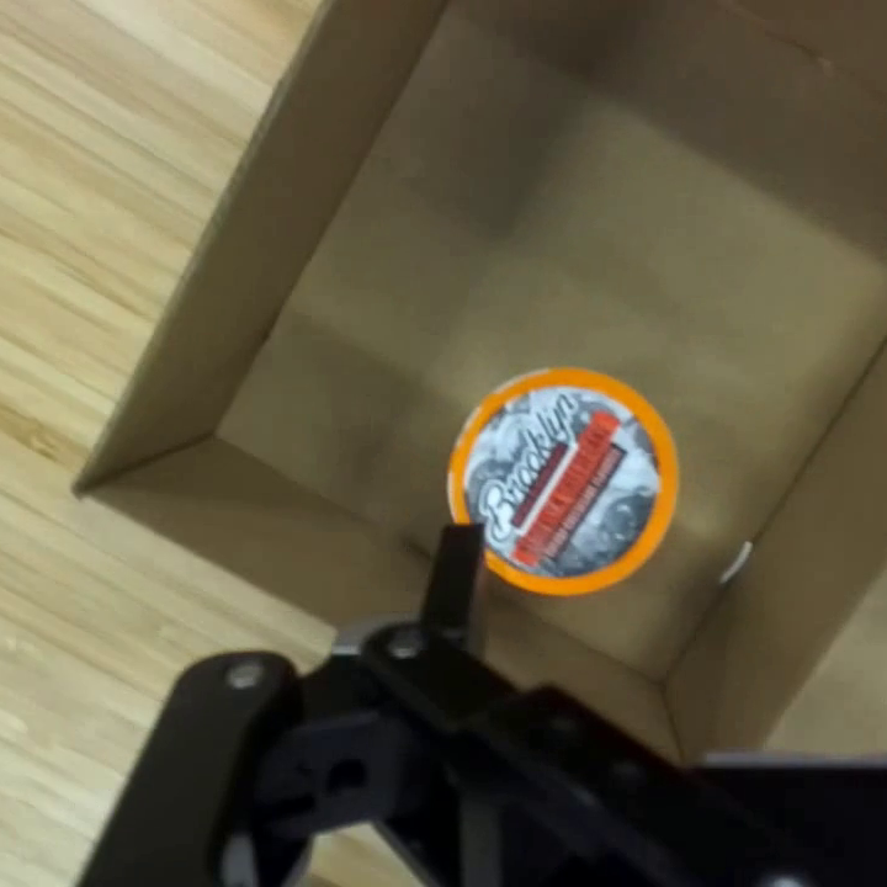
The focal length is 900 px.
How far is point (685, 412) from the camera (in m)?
0.243
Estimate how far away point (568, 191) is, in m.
0.233
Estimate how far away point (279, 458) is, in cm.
24.3
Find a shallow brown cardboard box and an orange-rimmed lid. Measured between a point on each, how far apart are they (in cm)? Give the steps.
Shallow brown cardboard box: pixel (768, 205), depth ≈ 23.5 cm
Orange-rimmed lid: pixel (564, 453), depth ≈ 19.6 cm
Offset in the image plane ≈ 8.3 cm
Depth offset = 23.5 - 19.6 = 3.9 cm
Total distance = sqrt(offset in the image plane^2 + depth offset^2) = sqrt(8.3^2 + 3.9^2) = 9.2 cm
